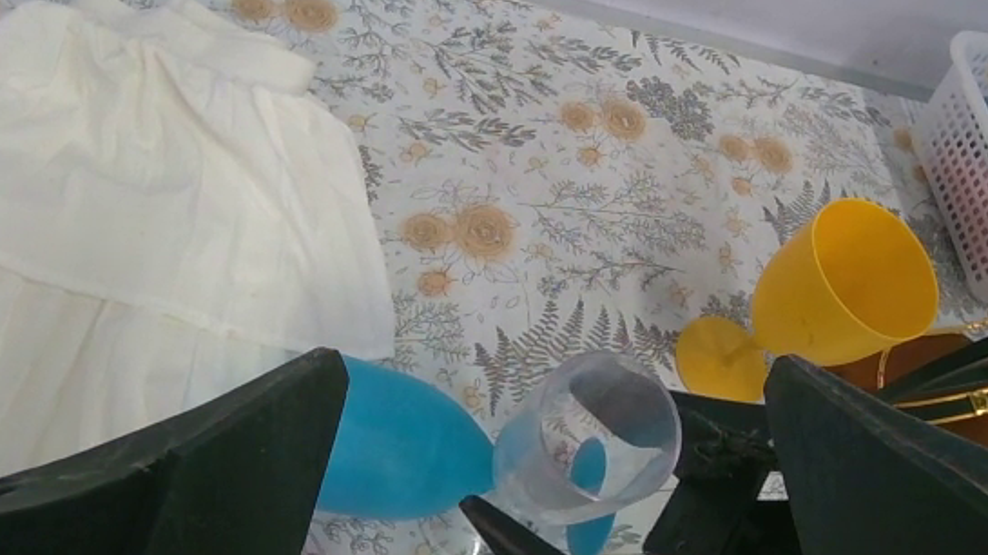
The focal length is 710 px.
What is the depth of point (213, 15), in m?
0.46
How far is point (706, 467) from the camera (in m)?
0.29
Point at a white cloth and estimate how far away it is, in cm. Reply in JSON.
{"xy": [180, 242], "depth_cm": 37.7}
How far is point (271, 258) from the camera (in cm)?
40.9
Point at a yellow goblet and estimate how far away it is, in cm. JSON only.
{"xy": [811, 287], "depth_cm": 37.0}
